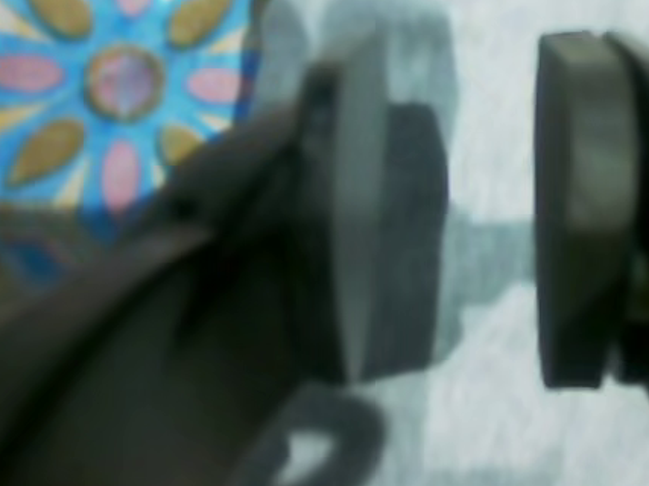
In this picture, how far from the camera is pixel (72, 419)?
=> 0.069m
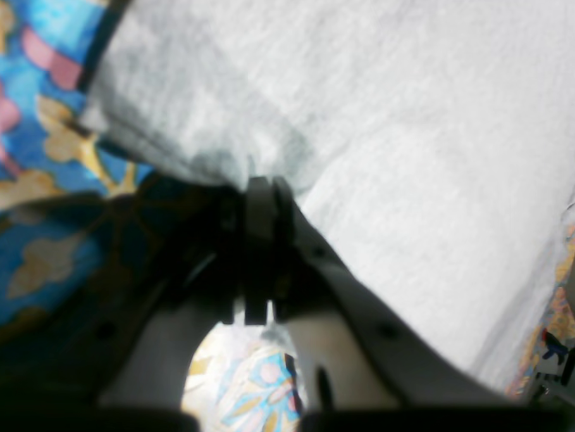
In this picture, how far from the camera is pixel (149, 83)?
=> 0.086m
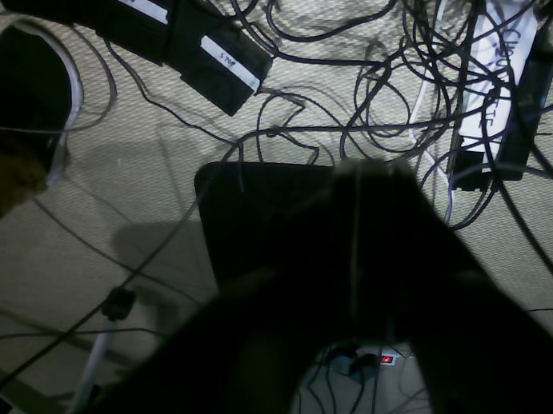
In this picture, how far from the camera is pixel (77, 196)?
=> 0.984m
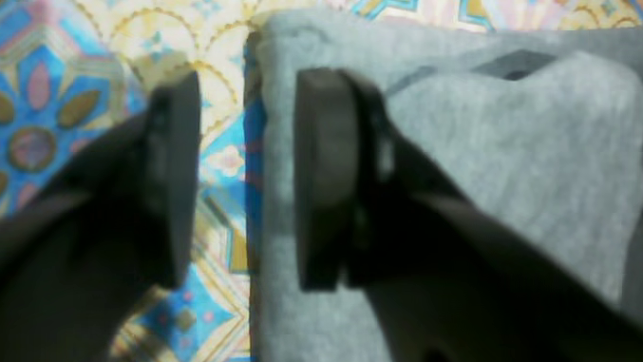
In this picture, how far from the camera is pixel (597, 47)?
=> 0.308m
